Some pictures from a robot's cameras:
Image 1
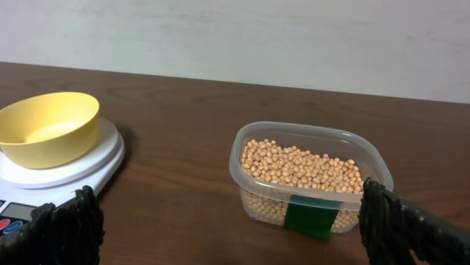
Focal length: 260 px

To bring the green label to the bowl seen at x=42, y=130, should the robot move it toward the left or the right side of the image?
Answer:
left
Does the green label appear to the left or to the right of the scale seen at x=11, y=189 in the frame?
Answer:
right
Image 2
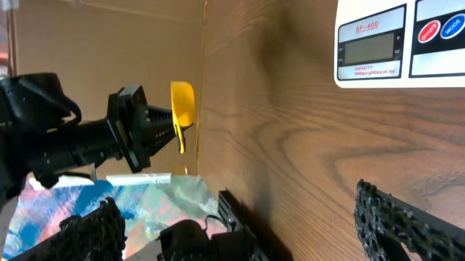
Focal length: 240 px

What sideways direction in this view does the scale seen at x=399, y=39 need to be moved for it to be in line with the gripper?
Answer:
left
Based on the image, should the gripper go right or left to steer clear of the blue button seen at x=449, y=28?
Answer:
left
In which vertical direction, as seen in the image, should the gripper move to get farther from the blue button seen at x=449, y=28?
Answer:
down
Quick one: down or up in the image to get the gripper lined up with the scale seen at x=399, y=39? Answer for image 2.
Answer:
up
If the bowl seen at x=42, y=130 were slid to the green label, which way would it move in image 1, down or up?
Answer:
down
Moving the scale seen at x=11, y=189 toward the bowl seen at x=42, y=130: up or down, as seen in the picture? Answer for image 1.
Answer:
up
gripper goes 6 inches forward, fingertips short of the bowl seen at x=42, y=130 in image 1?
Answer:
Yes.
